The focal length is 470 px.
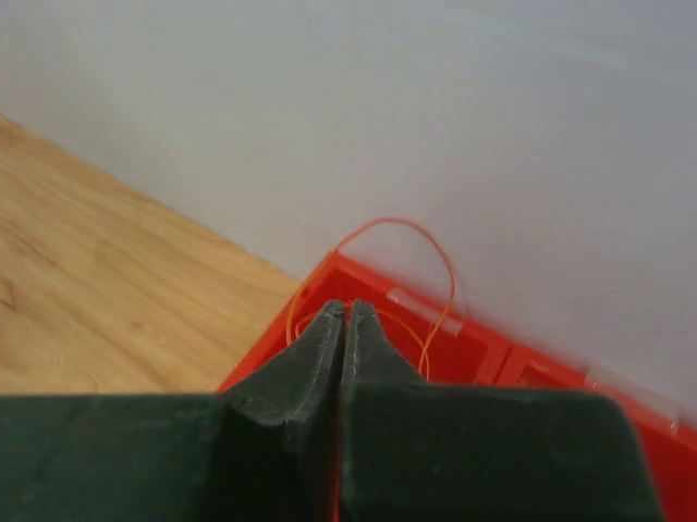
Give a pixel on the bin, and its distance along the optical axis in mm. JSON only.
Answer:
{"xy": [471, 348], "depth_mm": 257}

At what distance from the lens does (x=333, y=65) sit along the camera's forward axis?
0.197m

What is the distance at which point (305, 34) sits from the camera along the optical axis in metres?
0.194

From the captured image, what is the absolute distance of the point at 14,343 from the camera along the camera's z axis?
34.6 cm

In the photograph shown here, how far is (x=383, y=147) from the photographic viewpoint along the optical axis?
21.4 centimetres

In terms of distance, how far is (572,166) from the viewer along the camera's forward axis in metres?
0.167

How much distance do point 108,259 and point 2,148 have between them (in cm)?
20.5

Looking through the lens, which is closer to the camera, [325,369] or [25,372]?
[325,369]

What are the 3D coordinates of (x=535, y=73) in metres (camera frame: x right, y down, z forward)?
(0.061, -0.062, 0.150)

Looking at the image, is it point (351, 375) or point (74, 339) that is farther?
point (74, 339)

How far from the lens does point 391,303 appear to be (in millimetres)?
270

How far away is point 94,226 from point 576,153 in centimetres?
38.9

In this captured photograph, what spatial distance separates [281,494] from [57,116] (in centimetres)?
46.3

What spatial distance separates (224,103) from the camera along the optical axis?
26.1cm

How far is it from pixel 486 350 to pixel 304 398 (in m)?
0.193

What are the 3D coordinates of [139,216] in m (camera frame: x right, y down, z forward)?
(-0.183, -0.039, 0.414)

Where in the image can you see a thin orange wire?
(430, 238)

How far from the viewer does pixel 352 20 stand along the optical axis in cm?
17.6
